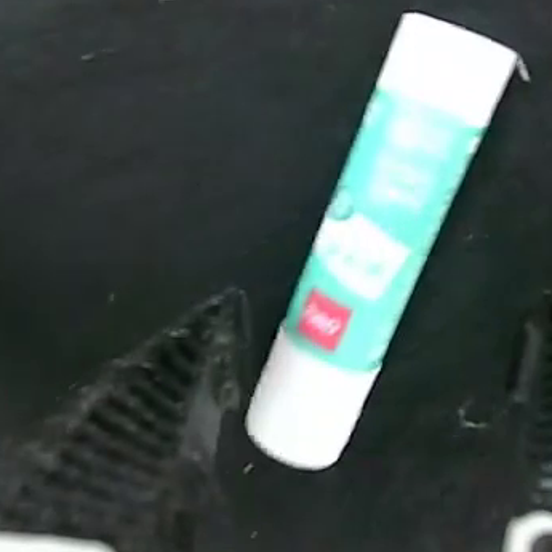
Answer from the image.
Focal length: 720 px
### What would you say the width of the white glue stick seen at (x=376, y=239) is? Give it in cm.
2.0

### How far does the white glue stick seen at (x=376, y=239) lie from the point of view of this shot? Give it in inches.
5.0

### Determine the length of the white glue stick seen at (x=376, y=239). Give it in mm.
87

